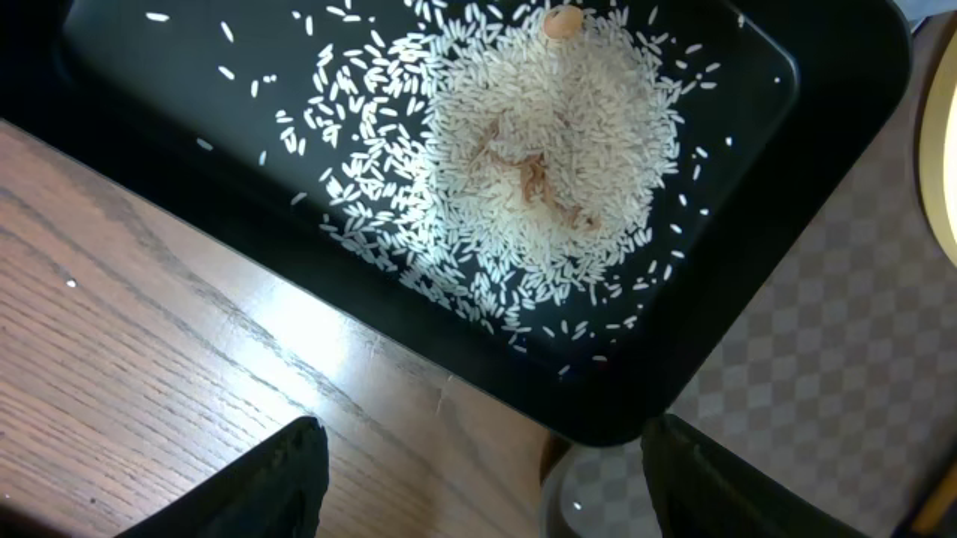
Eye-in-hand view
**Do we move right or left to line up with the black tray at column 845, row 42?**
right

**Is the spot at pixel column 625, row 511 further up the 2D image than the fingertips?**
no

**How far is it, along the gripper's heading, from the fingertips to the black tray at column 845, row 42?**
around 0.13 metres

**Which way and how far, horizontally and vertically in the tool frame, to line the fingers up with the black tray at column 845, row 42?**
right: 0.13 metres, up: 0.07 metres

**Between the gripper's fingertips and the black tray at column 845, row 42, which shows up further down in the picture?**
the gripper's fingertips

